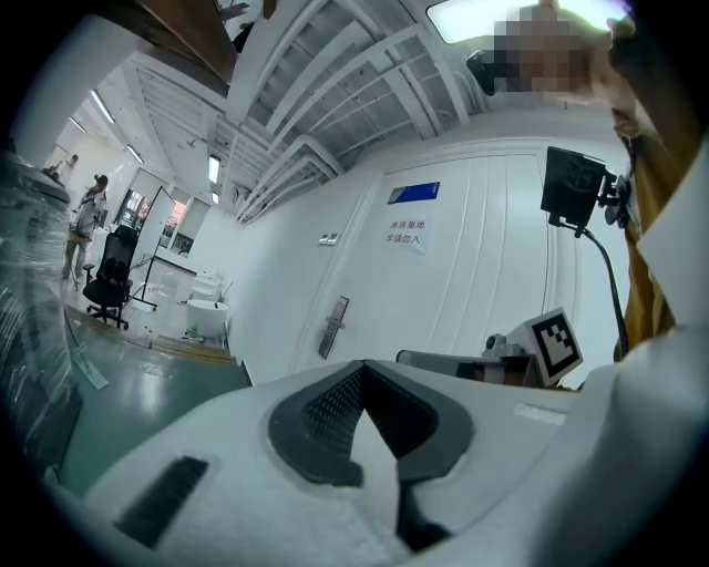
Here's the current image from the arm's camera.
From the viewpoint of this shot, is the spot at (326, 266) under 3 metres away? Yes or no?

Yes.

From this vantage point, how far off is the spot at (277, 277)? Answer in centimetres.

Around 152.6 centimetres.

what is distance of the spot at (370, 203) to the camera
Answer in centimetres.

The depth is 101.4 centimetres.

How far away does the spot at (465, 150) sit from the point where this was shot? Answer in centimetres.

It's roughly 68.2 centimetres from the lens.

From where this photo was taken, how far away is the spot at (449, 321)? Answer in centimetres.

Its depth is about 53.6 centimetres.

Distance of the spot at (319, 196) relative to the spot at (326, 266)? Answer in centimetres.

About 95.5 centimetres.

